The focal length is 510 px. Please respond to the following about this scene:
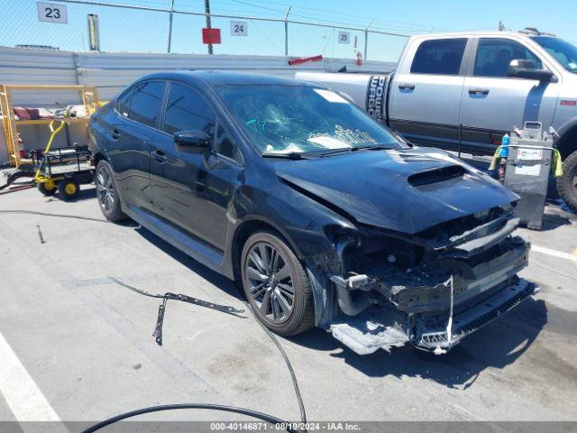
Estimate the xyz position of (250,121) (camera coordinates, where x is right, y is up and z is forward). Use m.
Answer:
(-0.30, 0.73, 3.95)

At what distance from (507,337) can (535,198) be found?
2876mm

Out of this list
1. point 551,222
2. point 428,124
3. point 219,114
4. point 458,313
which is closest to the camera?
point 458,313

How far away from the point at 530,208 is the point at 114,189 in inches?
190

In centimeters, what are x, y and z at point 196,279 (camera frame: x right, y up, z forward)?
(-81, -56, 455)

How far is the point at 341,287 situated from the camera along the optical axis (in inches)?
120

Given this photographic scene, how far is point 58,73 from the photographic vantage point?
1176 cm

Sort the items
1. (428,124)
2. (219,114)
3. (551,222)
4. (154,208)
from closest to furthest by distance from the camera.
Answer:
(219,114), (154,208), (551,222), (428,124)

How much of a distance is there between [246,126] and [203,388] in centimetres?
190

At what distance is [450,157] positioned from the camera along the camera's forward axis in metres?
4.05

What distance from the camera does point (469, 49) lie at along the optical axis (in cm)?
739

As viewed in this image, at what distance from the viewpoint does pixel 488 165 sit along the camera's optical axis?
352 inches

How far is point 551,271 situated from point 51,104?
33.7 ft

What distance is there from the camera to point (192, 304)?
160 inches

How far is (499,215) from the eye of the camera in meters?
3.52

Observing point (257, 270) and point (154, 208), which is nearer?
point (257, 270)

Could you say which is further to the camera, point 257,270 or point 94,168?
point 94,168

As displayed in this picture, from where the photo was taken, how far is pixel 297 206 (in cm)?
321

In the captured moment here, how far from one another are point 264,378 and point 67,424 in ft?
3.67

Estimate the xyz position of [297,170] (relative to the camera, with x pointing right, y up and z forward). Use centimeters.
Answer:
(6, 31, 343)

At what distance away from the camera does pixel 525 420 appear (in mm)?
2801

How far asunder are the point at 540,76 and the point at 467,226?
4.25 m

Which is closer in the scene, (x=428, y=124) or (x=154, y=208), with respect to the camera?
(x=154, y=208)
